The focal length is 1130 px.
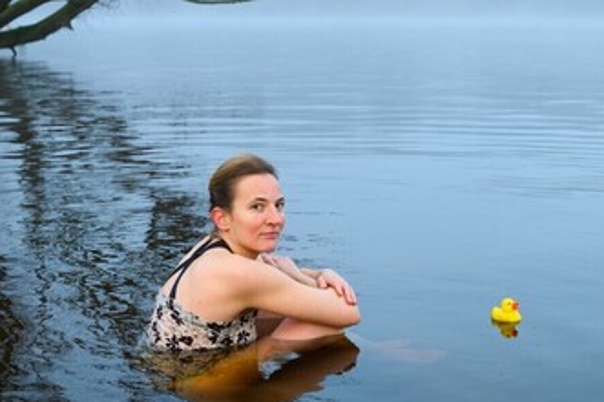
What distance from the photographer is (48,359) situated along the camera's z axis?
236 inches

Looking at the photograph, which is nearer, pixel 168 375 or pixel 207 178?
pixel 168 375

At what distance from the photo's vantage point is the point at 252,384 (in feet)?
18.6

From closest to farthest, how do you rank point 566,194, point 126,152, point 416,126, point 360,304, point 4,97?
point 360,304
point 566,194
point 126,152
point 416,126
point 4,97

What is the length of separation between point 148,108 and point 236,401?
15354mm

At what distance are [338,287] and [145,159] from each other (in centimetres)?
758

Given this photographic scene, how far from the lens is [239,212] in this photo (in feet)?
19.1

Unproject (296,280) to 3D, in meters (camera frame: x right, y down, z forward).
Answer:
(-0.03, 0.44, 6.33)

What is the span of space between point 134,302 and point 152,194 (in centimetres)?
392

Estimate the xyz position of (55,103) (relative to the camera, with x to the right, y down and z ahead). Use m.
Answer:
(-4.52, -1.79, 21.04)

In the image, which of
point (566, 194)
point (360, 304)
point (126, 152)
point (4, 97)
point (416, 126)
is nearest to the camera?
point (360, 304)

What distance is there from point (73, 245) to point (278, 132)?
790 centimetres

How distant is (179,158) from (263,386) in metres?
8.28

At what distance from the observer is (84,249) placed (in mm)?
8501

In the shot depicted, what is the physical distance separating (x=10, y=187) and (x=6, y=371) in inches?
225

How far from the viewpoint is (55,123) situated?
56.6ft

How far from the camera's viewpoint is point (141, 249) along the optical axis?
854cm

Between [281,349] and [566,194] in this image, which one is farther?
[566,194]

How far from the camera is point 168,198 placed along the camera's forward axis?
10.7 metres

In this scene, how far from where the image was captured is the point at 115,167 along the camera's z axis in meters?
12.7

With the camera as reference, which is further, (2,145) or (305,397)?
(2,145)

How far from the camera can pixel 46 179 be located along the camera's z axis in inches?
462

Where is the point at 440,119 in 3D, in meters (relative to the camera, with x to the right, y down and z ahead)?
(2.23, -1.31, 18.17)
